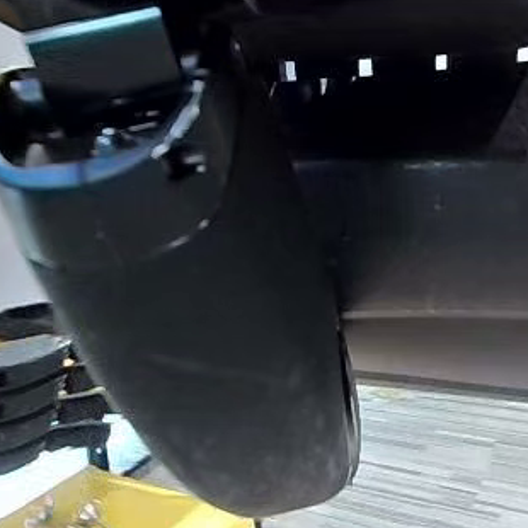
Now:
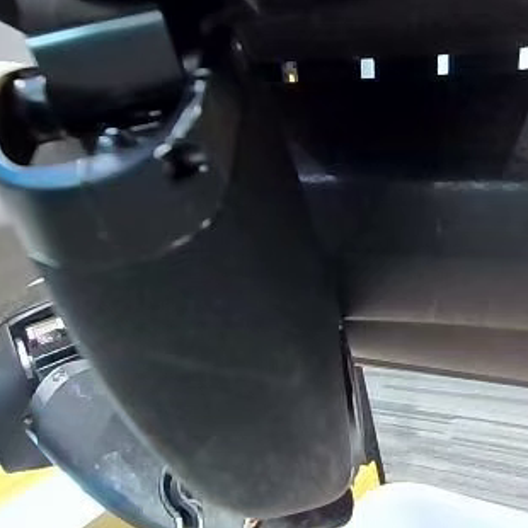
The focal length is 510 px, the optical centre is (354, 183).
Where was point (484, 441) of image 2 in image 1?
[369, 486]
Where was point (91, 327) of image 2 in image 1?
on the gripper
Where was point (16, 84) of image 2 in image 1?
on the gripper
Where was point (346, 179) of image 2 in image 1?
moved
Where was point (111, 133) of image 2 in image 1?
on the gripper
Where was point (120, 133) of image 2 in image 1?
on the gripper
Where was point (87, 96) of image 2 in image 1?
on the gripper
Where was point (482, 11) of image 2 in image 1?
on the gripper
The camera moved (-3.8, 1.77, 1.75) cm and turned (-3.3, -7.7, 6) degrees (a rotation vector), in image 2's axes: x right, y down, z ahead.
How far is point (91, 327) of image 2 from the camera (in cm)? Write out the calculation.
In image 1: it moves with the camera, so can't triangulate
Depth ≈ 7.6 cm
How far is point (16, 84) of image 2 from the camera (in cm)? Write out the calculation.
In image 1: it moves with the camera, so can't triangulate
Depth ≈ 6.9 cm
